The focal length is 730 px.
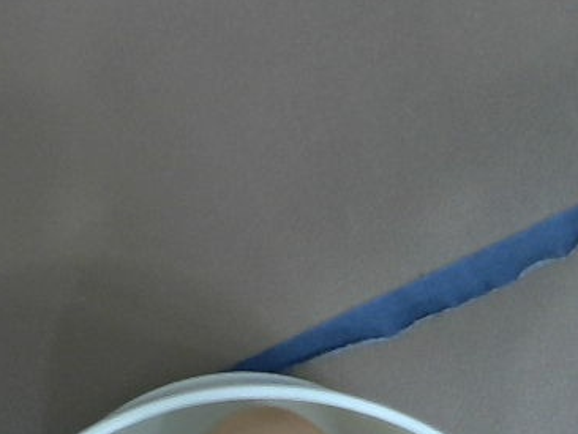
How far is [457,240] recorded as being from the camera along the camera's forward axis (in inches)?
6.88

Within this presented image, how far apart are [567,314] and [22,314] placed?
12.6cm

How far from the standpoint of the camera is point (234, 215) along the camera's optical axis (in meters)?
0.17

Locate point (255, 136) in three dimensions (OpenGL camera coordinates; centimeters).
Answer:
(-0.8, 1.8, -16.7)

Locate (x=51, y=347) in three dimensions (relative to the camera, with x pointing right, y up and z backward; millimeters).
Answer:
(-54, -30, -165)

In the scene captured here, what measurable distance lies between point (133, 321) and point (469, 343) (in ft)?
0.26

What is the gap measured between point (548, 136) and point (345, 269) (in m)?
0.06

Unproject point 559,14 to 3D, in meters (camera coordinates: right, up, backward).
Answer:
(0.062, 0.046, -0.174)

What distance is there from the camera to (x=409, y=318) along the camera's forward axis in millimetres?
175

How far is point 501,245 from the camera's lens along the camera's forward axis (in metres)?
0.18

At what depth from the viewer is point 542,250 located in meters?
0.18

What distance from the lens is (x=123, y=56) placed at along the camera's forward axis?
0.16 m

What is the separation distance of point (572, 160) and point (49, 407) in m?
0.13

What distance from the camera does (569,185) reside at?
17.7cm

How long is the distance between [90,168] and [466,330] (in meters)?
0.09

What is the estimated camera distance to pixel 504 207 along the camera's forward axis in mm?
176

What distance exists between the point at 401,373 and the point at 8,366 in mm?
90

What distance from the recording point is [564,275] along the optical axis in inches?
7.04
